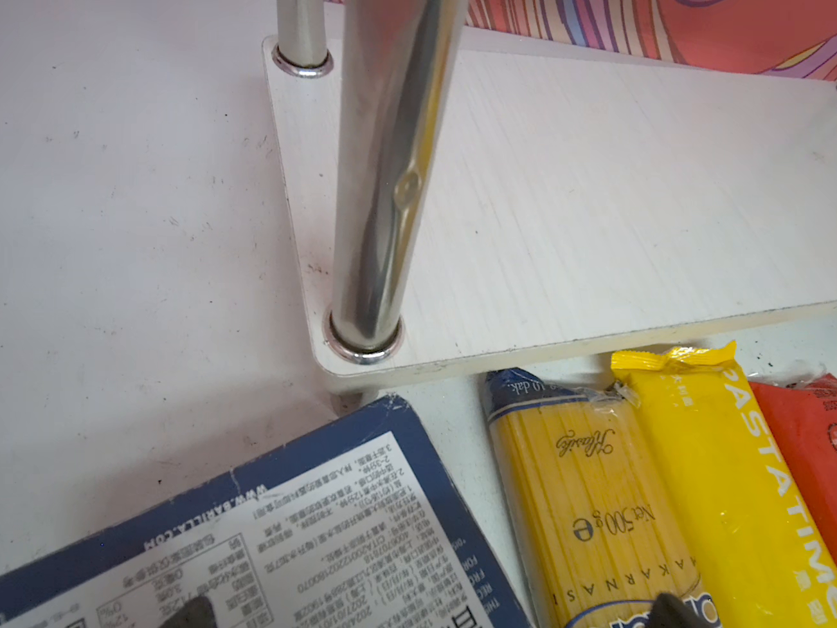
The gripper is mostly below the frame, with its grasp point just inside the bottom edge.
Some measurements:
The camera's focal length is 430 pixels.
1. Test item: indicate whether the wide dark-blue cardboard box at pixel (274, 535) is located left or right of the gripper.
left
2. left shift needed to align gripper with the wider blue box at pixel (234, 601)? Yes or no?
yes
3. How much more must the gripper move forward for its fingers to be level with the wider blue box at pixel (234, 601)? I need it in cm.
1.5
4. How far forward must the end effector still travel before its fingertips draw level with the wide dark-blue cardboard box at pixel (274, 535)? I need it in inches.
1.2
